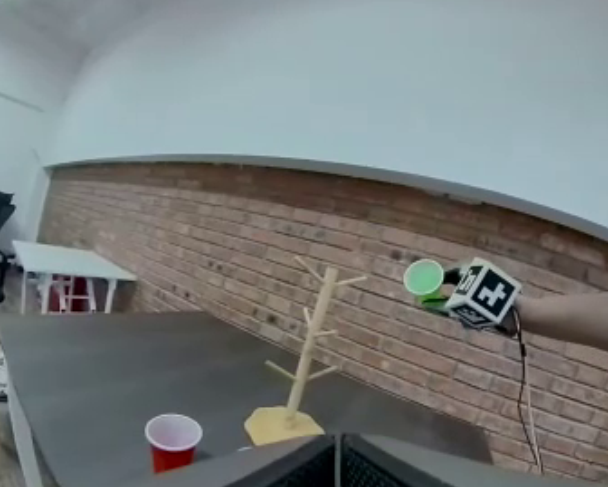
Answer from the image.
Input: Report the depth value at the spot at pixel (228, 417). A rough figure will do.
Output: Roughly 47 cm from the viewpoint.
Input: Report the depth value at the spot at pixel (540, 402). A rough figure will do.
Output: Roughly 56 cm from the viewpoint.
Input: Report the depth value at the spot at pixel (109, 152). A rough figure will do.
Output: Roughly 180 cm from the viewpoint.
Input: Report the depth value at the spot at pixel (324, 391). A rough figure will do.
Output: Roughly 69 cm from the viewpoint.
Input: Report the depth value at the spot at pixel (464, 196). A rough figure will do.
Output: Roughly 77 cm from the viewpoint.
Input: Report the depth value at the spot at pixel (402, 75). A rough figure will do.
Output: Roughly 85 cm from the viewpoint.
